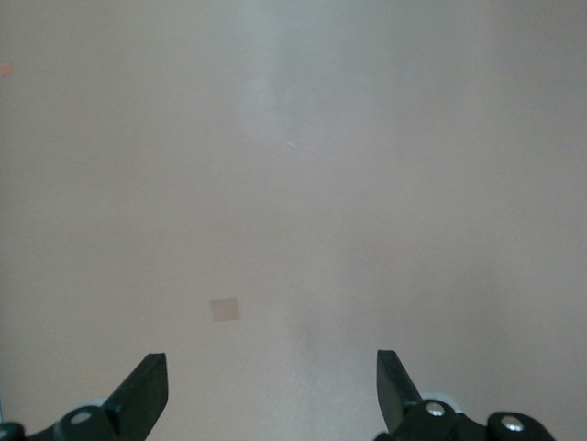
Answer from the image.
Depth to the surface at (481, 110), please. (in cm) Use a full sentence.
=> From the viewpoint of this photo, the surface at (481, 110) is 31.3 cm away.
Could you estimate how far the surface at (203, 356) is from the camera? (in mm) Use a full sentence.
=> Seen from the camera, the surface at (203, 356) lies at a depth of 370 mm.
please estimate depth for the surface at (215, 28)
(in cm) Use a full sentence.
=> Relative to the camera, the surface at (215, 28) sits at a depth of 34.1 cm.
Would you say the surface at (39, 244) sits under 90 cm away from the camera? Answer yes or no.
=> yes
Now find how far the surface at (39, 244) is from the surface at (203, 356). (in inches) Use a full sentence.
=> As the crow flies, the surface at (203, 356) to the surface at (39, 244) is 8.6 in.
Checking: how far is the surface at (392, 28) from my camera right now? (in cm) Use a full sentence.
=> The surface at (392, 28) lies at roughly 31.8 cm from the camera.
